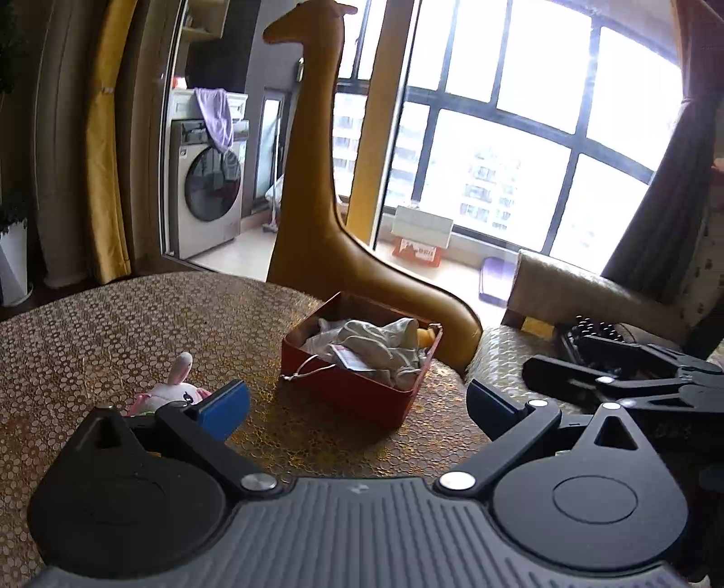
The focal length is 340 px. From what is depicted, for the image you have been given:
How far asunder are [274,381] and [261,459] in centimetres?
12.5

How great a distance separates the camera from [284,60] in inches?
77.93

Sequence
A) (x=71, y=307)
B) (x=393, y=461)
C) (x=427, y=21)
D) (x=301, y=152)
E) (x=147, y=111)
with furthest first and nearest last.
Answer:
(x=427, y=21)
(x=147, y=111)
(x=301, y=152)
(x=71, y=307)
(x=393, y=461)

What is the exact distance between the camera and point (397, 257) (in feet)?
7.57

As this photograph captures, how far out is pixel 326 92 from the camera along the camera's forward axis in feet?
2.36

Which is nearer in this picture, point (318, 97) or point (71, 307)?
point (71, 307)

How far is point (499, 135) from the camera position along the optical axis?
2.01 meters

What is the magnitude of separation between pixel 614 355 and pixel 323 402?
0.33m

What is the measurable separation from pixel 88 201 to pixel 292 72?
5.913 ft

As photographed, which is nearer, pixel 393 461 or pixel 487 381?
pixel 393 461

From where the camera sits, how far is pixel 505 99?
1876 mm

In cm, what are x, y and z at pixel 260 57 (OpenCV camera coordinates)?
(-64.5, -160.2, 173.3)

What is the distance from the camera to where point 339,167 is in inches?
99.95

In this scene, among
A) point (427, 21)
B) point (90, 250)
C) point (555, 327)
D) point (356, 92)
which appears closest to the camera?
point (555, 327)

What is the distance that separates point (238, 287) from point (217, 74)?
1.97 m

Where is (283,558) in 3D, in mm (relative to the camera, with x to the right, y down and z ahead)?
(-11, 38, 38)

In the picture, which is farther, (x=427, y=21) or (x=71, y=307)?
(x=427, y=21)

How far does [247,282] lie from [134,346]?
269mm

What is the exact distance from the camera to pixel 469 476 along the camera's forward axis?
0.194ft

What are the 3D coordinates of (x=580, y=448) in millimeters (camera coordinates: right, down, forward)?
(53, 35, 62)

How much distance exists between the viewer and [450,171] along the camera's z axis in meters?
2.25

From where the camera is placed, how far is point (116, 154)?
3.811ft

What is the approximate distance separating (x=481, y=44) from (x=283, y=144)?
1698mm
